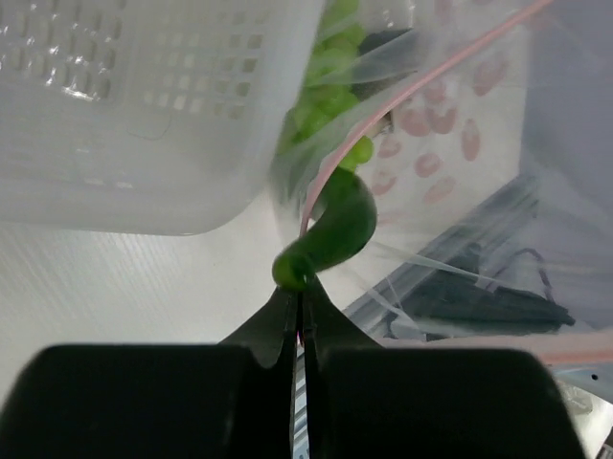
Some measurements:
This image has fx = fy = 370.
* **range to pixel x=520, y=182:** 0.605 metres.
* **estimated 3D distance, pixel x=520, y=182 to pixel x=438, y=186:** 0.230 metres.
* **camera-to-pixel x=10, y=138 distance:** 0.185 metres.
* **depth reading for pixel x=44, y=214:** 0.118 metres.
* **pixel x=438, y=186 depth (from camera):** 0.468 metres.
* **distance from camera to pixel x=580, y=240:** 0.637 metres.
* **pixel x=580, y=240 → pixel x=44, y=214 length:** 0.760 metres.
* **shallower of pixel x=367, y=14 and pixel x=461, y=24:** Pixel x=367, y=14.
